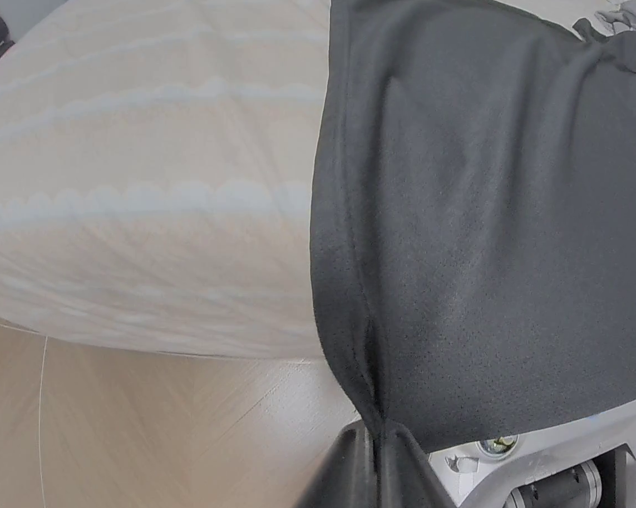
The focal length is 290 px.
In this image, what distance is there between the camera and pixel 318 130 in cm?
16.0

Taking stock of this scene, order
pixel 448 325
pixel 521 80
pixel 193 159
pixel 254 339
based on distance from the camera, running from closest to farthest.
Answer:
1. pixel 448 325
2. pixel 193 159
3. pixel 521 80
4. pixel 254 339

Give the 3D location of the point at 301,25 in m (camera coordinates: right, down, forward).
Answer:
(-0.021, -0.189, 0.209)

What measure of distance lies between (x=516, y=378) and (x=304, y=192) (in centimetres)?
14.9

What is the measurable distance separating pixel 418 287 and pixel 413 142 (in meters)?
0.09

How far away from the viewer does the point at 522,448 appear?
0.693 feet

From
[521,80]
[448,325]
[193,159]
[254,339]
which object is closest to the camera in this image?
[448,325]

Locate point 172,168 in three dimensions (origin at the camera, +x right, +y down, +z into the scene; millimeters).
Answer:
(-80, -47, 153)

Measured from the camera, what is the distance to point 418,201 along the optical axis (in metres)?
0.15

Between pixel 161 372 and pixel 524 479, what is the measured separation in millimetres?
603

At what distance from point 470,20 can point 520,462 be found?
17.98 inches

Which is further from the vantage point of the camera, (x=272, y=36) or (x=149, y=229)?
(x=272, y=36)

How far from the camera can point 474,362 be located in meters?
0.13

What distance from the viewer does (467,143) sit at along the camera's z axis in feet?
0.53

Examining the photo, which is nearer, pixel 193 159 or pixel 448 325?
pixel 448 325

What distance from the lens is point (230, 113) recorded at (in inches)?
6.46

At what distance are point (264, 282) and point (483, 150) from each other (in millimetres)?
161

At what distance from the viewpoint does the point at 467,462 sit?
0.22m

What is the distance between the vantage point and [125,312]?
0.24 meters

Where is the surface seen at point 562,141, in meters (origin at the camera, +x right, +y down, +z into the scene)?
(0.175, -0.090, 0.159)

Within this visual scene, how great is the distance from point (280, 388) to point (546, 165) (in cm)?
50.9

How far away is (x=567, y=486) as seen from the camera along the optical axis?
218 millimetres

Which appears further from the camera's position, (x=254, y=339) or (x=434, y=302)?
(x=254, y=339)
